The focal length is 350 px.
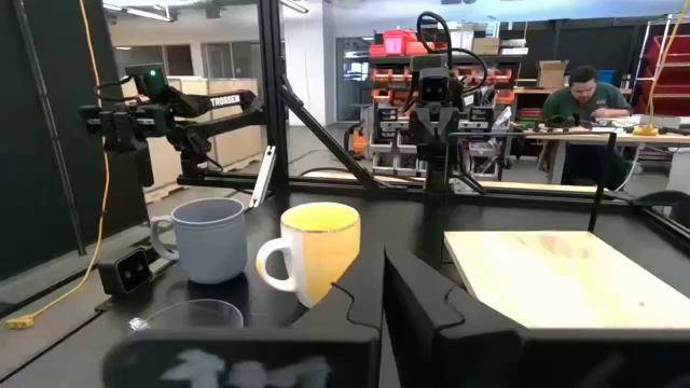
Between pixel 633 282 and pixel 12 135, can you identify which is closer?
pixel 633 282

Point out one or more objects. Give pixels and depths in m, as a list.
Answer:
- desk (588,139): 2.029 m

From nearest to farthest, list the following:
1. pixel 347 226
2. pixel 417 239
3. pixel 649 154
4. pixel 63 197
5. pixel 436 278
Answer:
1. pixel 436 278
2. pixel 347 226
3. pixel 417 239
4. pixel 63 197
5. pixel 649 154

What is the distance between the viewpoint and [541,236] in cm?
46.2

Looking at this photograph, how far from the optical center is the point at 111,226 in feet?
8.057

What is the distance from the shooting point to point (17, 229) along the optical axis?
179.4cm

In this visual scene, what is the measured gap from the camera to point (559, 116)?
2359 millimetres

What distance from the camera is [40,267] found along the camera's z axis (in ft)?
6.283

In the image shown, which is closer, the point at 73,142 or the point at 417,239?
the point at 417,239

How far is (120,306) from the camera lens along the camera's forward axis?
15.74 inches

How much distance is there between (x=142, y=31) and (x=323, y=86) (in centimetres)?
221.4

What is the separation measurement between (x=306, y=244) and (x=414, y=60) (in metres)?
0.415

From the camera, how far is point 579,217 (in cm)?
64.6

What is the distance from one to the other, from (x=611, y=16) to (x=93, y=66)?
15.722ft

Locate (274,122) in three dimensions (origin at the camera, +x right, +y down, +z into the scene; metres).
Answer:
(-0.158, -0.162, 0.771)

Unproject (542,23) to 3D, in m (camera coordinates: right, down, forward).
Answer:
(2.202, -1.925, 3.854)

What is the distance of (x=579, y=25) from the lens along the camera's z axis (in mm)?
3788

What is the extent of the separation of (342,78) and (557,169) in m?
2.912
